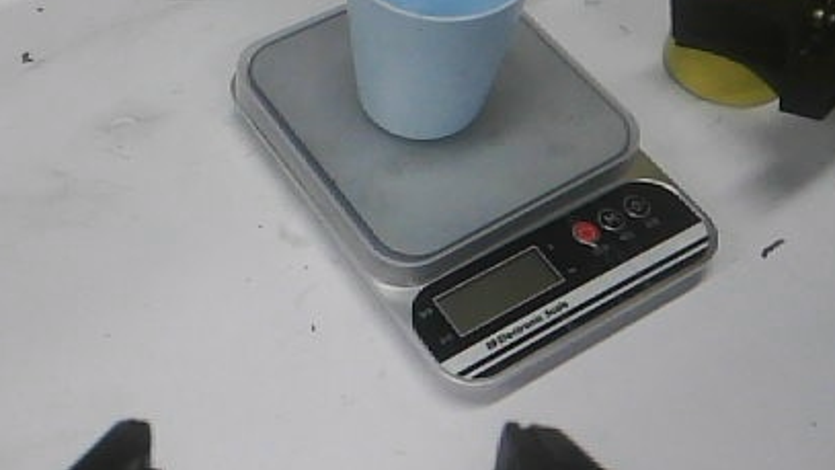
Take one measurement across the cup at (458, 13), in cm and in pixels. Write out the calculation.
Actual size ≈ 6.5 cm
Edges: (349, 13), (520, 13)
Size in pixels = 520 − 349 = 171 px
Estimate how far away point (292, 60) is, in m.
0.467
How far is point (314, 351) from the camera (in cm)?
42.4
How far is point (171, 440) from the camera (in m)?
0.400
